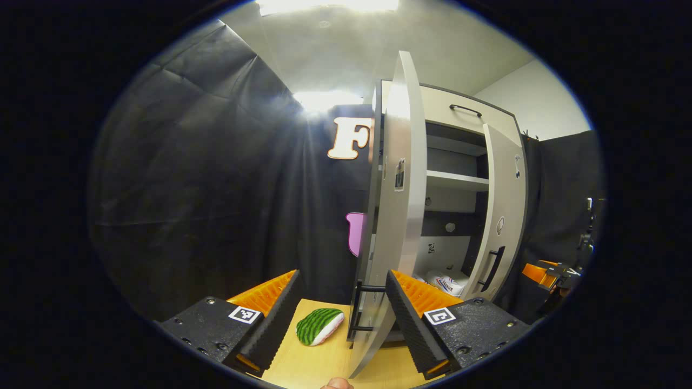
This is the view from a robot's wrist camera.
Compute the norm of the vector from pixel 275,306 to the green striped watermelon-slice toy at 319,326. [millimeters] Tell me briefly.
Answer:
About 738 millimeters, straight-line.
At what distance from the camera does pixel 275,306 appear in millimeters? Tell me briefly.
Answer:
Looks like 81 millimeters.
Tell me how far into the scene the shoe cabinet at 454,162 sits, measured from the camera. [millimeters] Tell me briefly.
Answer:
Depth: 684 millimeters.
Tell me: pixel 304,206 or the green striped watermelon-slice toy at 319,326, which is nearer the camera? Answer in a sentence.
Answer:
The green striped watermelon-slice toy at 319,326 is closer to the camera.
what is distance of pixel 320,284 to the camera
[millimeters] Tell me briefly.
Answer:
1103 millimeters from the camera.
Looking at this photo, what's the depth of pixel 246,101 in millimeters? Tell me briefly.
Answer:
468 millimeters.
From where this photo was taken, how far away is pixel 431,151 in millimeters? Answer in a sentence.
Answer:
It's roughly 690 millimeters from the lens.
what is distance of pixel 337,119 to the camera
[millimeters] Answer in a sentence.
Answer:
It's 1072 millimeters away.
